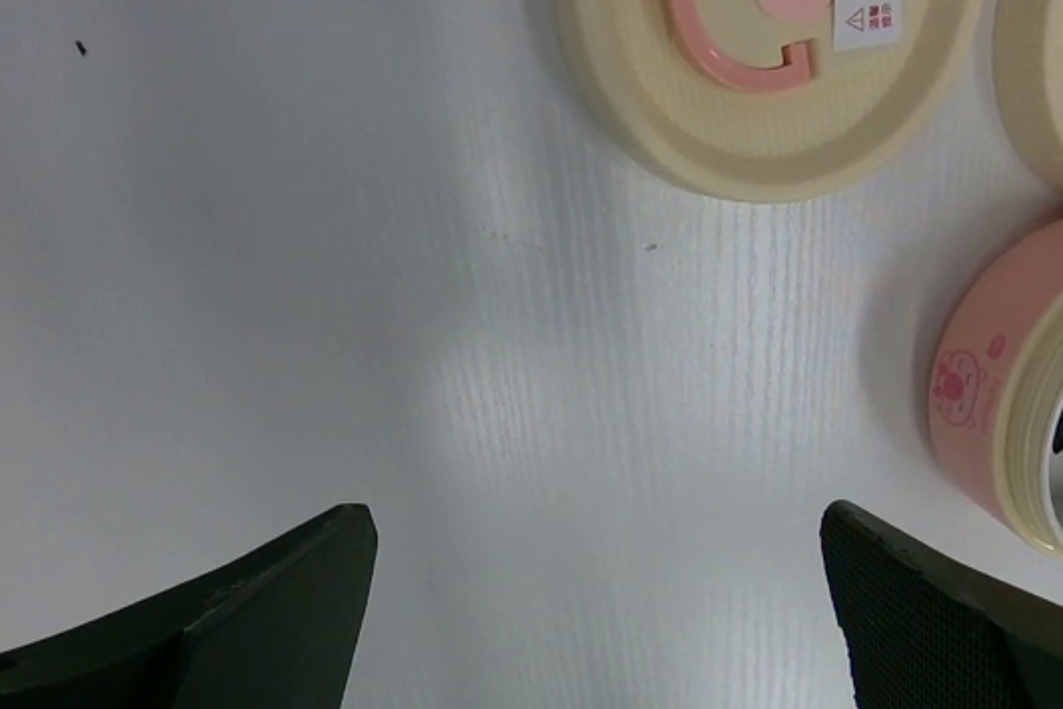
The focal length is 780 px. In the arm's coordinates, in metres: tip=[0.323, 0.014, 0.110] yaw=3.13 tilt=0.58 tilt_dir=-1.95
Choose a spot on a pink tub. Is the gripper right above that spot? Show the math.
Pink tub: pixel (1058, 390)
Where the gripper would land: (520, 386)
Offset right in the picture ≈ 0.147 m
Offset up in the picture ≈ 0.003 m
Picture right, in the arm's axes = (cos(yaw), sin(yaw)) = (cos(3.13), sin(3.13)) = (-1.000, 0.012)
Picture up, in the arm's axes = (-sin(yaw), cos(yaw)) = (-0.012, -1.000)
Move = offset right × picture right + offset up × picture up = 0.147 × (-1.000, 0.012) + 0.003 × (-0.012, -1.000) = (-0.147, -0.001) m
New position = tip + move = (0.323, 0.014) + (-0.147, -0.001) = (0.176, 0.013) m
Length of the move = √((-0.147)² + (-0.001)²) = 0.147 m
Lined up (within 0.02 m)? 0.147 ≥ 0.02, so no
